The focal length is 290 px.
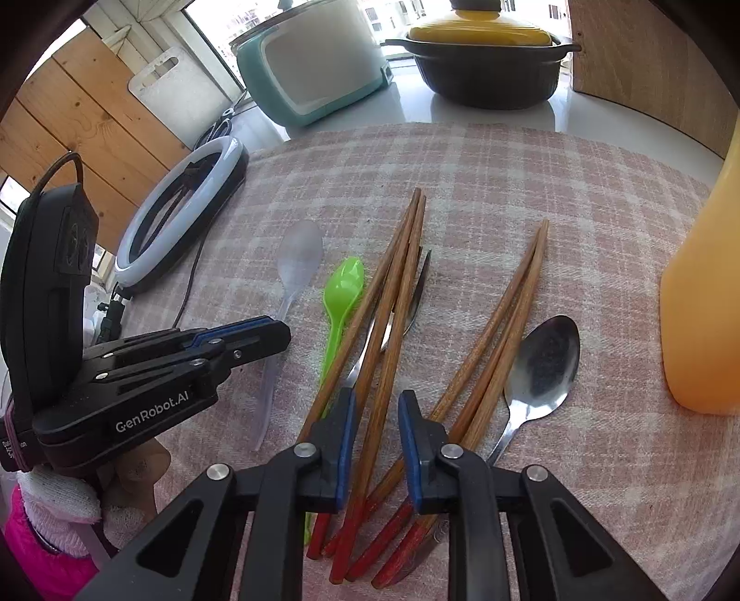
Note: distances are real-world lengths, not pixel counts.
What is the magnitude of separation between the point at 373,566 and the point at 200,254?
0.294m

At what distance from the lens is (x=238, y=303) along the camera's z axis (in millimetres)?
198

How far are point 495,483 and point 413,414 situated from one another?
0.132ft

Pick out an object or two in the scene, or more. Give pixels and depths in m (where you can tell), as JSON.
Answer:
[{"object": "orange container", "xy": [703, 301]}, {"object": "metal spoon", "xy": [546, 361], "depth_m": 0.112}, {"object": "red-ended chopsticks", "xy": [403, 254], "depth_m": 0.148}]

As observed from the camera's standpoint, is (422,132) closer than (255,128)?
Yes

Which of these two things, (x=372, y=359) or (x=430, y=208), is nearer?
(x=372, y=359)

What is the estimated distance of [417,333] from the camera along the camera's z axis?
0.148m

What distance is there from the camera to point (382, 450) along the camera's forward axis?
0.132 metres

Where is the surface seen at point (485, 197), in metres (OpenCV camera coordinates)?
(0.074, -0.082, 0.164)

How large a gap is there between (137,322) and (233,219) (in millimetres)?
176

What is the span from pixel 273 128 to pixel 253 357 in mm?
340

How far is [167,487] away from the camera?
163 mm

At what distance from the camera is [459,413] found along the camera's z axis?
0.406ft

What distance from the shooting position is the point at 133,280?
9.42 inches

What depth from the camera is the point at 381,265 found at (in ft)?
0.534

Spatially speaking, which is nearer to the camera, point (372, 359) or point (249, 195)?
point (372, 359)

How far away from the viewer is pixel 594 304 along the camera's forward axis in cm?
12.0

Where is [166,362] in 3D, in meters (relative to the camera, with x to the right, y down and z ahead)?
(-0.084, 0.016, 0.093)
